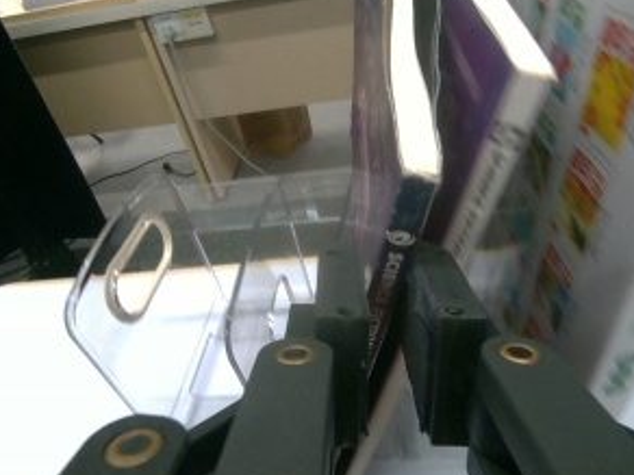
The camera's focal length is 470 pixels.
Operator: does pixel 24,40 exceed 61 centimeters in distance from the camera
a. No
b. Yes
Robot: b
